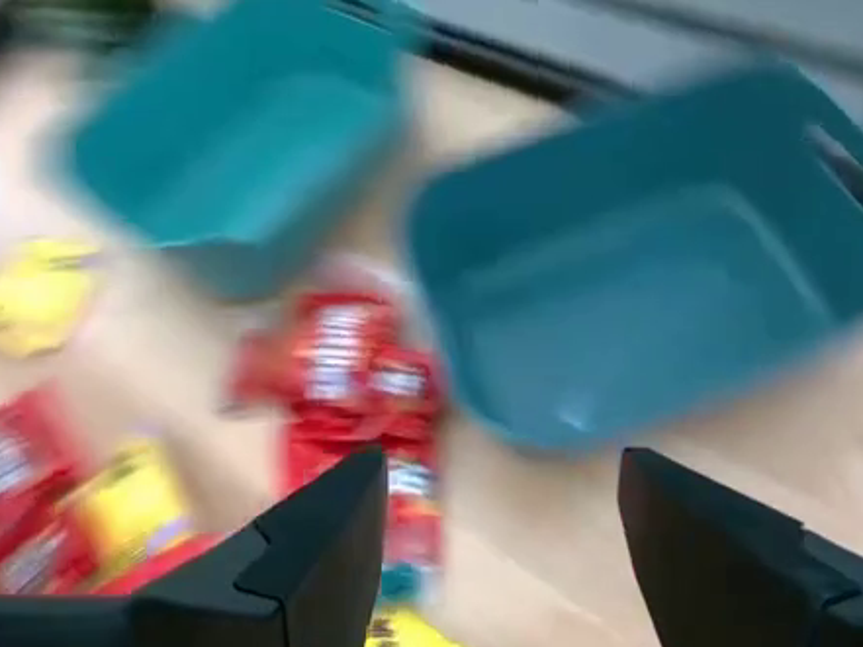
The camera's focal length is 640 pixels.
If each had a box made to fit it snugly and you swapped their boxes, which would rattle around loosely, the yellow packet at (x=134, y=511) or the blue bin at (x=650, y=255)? the yellow packet
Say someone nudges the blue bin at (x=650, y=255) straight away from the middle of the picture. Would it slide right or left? right
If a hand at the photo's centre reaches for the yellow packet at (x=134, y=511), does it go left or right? left
